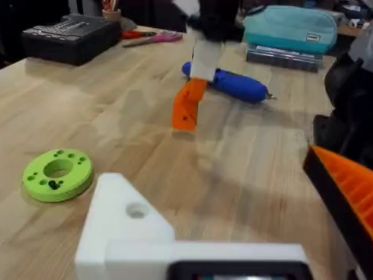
Prompt: I want to know how far the black equipment case at pixel 72,35 is from the camera.
Response: About 0.682 meters.

Prompt: Compute the norm of the vector from the teal zip pouch at pixel 289,27 to the surface at 287,116.
Response: About 0.312 meters.

Prompt: camera distance: the teal zip pouch at pixel 289,27 less than the surface at 100,163? (yes/no)
Response: No.

Prompt: Depth-wise, which is further back, the surface at 149,15 or the surface at 12,144?
Response: The surface at 149,15.

Prompt: Q: distance between the surface at 205,197 and the black equipment case at pixel 72,35?
Response: About 0.542 meters.

